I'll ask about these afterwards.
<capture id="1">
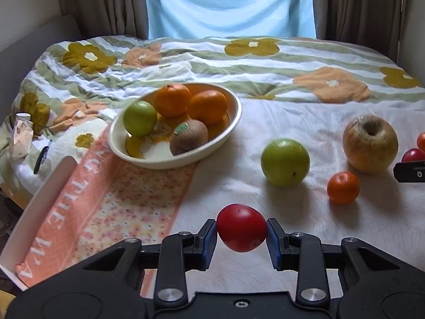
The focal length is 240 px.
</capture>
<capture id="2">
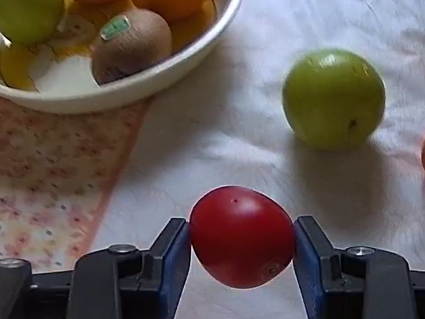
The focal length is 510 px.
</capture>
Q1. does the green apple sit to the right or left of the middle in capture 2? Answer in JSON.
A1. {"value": "right"}

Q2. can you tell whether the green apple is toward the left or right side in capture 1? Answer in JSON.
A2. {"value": "right"}

